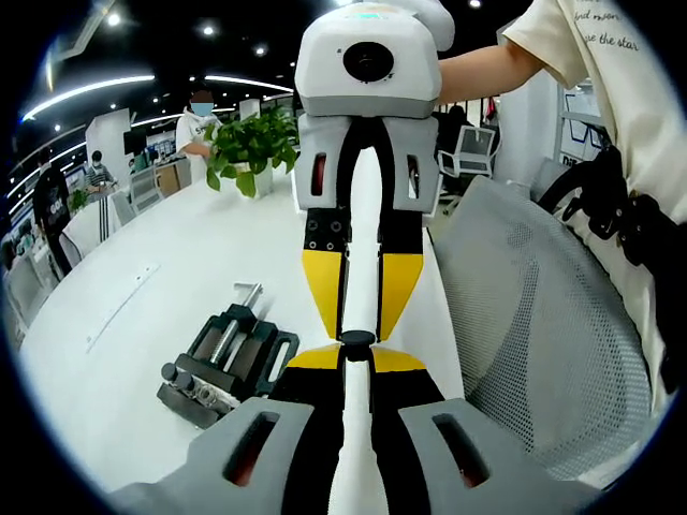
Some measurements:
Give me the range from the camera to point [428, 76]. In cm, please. About 8.4 cm from the camera.
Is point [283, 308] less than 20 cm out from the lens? nope
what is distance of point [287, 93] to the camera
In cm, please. About 471.0 cm.
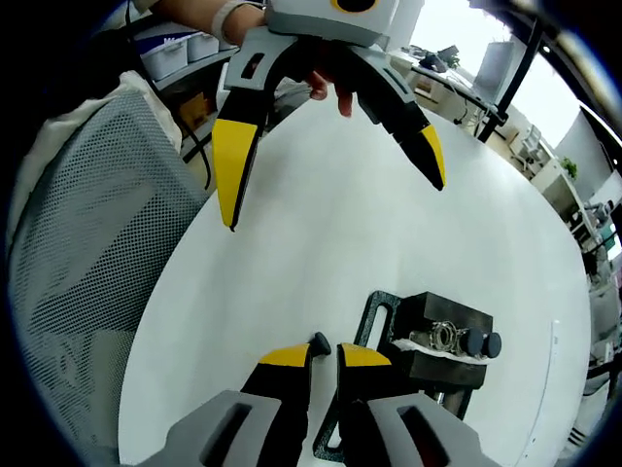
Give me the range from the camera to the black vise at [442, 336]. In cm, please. About 11.0 cm from the camera.
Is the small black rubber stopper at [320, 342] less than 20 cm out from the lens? yep
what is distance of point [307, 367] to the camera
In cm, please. About 8.5 cm.
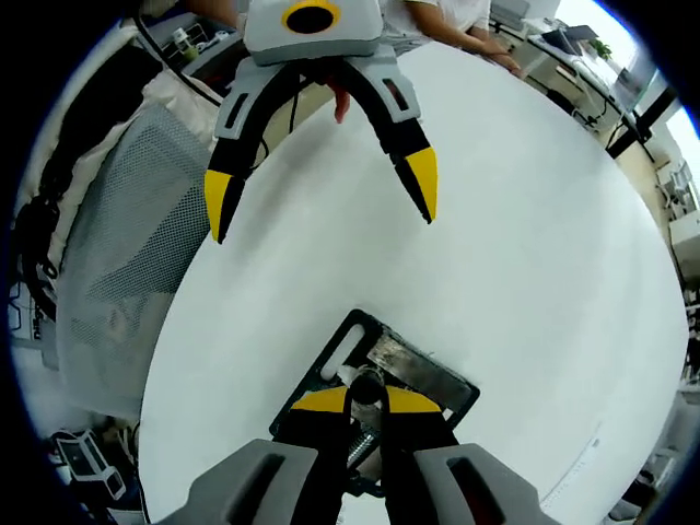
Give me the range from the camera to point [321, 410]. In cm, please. About 8.0 cm from the camera.
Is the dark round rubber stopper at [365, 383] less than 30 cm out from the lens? yep
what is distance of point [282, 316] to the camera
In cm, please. About 20.1 cm.
